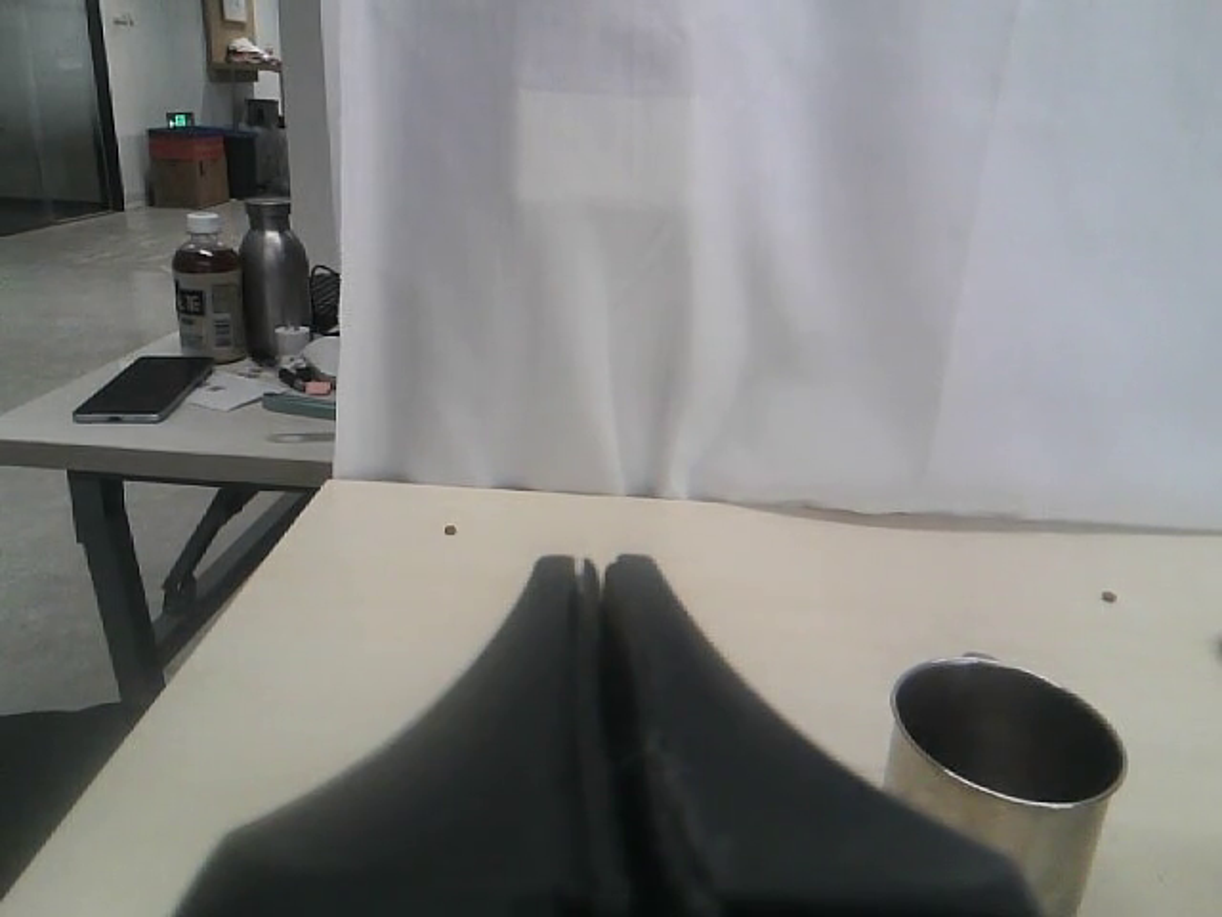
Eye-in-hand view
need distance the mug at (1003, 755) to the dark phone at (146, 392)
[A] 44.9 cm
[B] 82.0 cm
[B]
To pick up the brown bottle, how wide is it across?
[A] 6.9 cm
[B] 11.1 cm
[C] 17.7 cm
[A]
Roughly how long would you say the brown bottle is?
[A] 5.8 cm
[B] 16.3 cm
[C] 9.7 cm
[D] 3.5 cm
[B]
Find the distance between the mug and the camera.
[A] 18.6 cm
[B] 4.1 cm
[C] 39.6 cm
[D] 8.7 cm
[C]
